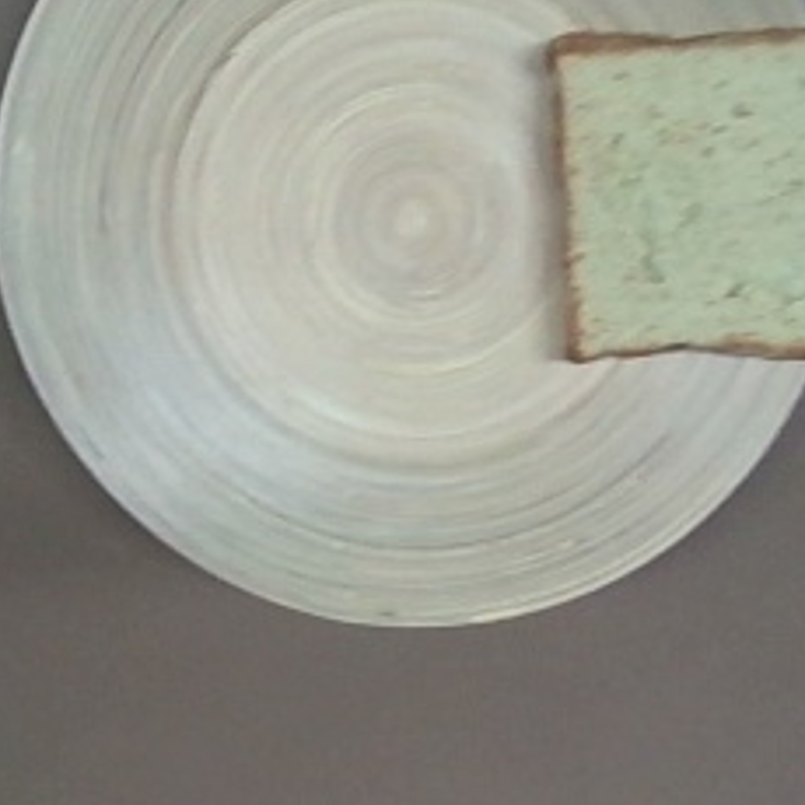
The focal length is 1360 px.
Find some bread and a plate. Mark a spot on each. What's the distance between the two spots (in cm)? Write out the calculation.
Bread: pixel (778, 187), depth ≈ 45.8 cm
Plate: pixel (274, 166), depth ≈ 50.2 cm
Gap in the image plane ≈ 17.5 cm
Depth gap = 50.2 - 45.8 = 4.4 cm
Distance = √(gap in the image plane² + depth gap²) = √(17.5² + 4.4²) = 18.0 cm
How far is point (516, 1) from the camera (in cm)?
47.7
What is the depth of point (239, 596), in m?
0.57
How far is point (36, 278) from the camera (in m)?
0.49
